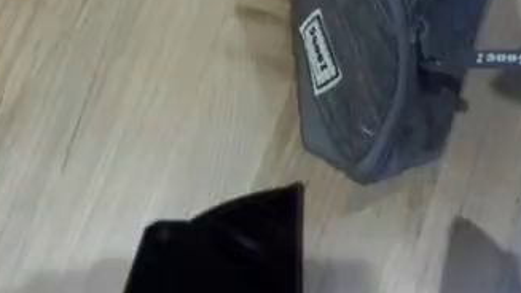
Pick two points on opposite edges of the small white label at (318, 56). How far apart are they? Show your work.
Real size ≈ 3.7 cm
Edge pixels: (306, 17), (329, 89)
Size in pixels = √((329 - 306)² + (89 - 17)²) = 76 px
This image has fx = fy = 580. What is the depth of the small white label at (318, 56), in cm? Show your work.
Distance = focal length · real size / size in pixels = 580 · 3.7 / 76 = 28.2 cm
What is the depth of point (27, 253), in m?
0.279
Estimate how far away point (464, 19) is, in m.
0.289
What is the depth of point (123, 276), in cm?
28.2
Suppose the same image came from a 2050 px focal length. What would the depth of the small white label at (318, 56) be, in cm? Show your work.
Distance = focal length · real size / size in pixels = 2050 · 3.7 / 76 = 99.8 cm
